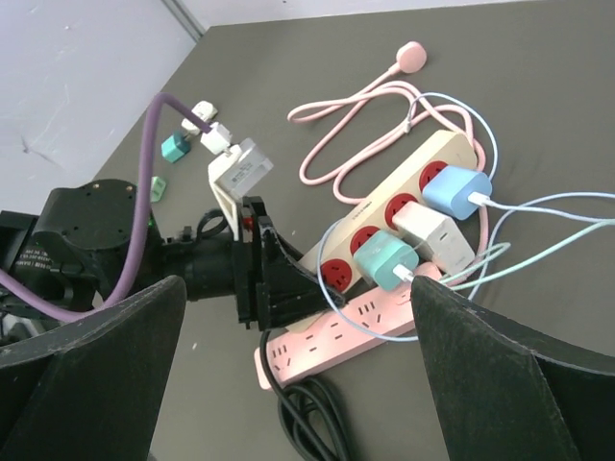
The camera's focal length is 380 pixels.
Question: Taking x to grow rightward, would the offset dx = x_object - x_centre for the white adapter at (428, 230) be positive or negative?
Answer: positive

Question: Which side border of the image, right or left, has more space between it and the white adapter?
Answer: left

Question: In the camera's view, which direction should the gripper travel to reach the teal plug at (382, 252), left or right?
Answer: right

